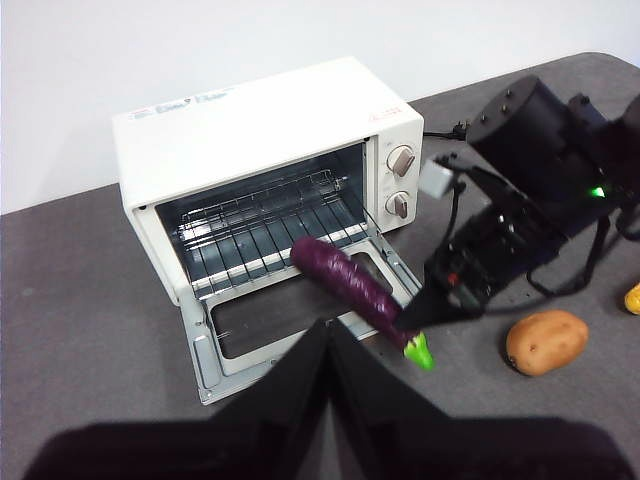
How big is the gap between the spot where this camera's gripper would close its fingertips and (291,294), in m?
0.504

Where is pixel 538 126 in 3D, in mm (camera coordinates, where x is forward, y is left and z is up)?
(301, -139, 75)

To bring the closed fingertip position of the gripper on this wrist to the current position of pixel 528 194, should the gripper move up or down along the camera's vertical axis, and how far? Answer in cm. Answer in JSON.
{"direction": "up", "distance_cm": 6.1}

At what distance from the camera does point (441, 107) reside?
945mm

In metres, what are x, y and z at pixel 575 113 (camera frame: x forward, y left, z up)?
(0.307, -0.166, 0.086)

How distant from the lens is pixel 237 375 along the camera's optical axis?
49.9 centimetres

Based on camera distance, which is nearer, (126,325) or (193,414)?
(193,414)

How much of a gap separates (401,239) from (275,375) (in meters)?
0.606

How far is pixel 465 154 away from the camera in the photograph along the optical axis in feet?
2.712

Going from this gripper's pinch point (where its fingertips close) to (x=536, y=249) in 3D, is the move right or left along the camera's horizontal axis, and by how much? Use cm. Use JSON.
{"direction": "right", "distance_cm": 15.7}

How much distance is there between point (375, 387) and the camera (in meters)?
0.089

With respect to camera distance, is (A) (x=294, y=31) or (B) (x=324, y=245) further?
(A) (x=294, y=31)

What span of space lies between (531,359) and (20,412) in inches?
23.30

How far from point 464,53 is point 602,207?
0.734 metres

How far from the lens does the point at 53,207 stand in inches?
31.84

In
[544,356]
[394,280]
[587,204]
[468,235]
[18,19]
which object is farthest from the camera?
[18,19]

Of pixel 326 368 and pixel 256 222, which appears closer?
pixel 326 368

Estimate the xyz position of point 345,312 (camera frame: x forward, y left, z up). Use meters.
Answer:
(0.605, -0.024, -0.096)

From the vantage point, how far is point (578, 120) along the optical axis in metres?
0.304

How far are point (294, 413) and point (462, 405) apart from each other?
47.8cm

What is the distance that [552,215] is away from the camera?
330 millimetres

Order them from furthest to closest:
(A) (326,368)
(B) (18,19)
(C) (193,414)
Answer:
(B) (18,19), (C) (193,414), (A) (326,368)

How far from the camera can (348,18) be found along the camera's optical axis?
2.652 feet

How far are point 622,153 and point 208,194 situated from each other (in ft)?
1.749

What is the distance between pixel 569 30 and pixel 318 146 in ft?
2.675

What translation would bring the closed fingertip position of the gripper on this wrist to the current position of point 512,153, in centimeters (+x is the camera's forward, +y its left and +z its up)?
(18.1, -12.7, 8.7)

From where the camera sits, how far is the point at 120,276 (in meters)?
0.681
